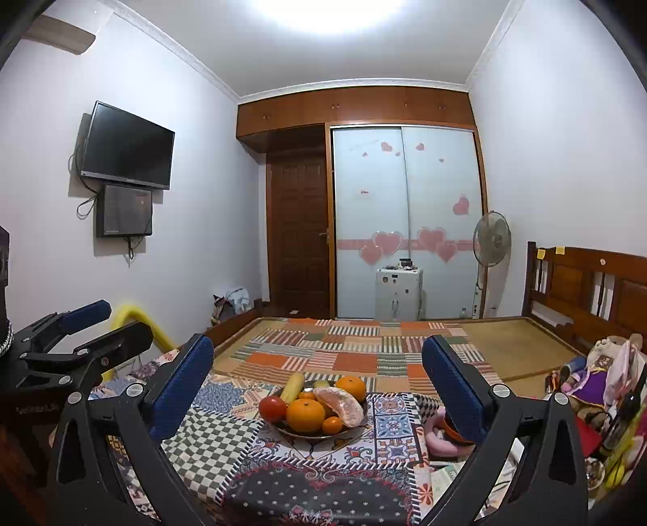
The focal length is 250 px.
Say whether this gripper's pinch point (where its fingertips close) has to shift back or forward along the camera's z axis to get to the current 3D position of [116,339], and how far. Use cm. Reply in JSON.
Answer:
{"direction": "back", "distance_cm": 2.9}

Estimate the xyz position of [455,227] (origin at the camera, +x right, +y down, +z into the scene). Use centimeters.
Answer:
(129.9, -38.6, 205.7)

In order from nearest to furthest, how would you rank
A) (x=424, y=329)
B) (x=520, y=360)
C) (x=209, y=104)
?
1. (x=520, y=360)
2. (x=424, y=329)
3. (x=209, y=104)

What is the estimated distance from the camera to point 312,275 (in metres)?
3.060

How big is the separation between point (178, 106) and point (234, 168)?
41.22 inches

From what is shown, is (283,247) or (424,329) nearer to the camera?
(424,329)

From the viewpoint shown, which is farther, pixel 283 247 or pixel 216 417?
pixel 283 247

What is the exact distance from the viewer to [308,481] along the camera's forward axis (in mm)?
257

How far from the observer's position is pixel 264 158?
119.88 inches

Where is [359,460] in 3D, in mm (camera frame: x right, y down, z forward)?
(66, 296, 299)

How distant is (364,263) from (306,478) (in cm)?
213.4

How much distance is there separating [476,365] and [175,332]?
1874mm

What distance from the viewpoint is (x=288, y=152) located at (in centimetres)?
297.1

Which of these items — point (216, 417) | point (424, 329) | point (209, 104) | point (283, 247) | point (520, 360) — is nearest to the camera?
point (216, 417)

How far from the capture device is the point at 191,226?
5.960 feet

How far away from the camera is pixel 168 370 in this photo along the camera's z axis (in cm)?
8.0

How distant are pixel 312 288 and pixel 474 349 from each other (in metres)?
2.246

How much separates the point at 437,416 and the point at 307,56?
2582 mm

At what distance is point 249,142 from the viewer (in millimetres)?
2594

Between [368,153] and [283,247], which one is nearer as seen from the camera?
[368,153]

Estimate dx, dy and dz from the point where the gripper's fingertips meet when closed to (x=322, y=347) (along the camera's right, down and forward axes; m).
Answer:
(0.031, 0.348, 1.050)

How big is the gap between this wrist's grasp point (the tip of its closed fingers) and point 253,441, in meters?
0.354

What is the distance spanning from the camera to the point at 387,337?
125.4 centimetres

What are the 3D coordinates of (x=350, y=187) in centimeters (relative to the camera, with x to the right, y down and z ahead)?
(32.2, -76.6, 227.0)

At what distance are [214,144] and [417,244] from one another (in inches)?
83.94

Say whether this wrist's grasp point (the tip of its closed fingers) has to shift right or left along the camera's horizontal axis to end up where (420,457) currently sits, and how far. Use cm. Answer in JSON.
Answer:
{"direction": "right", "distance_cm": 16.1}

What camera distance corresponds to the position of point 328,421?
0.353 meters
